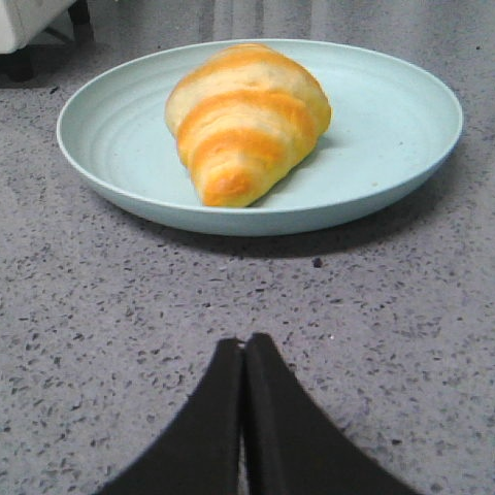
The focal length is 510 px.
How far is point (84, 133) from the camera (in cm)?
26.8
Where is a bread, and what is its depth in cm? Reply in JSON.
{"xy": [244, 118], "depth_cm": 22.9}
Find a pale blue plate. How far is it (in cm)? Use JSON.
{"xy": [389, 124], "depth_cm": 28.9}
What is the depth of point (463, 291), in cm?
18.9
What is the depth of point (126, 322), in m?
0.181
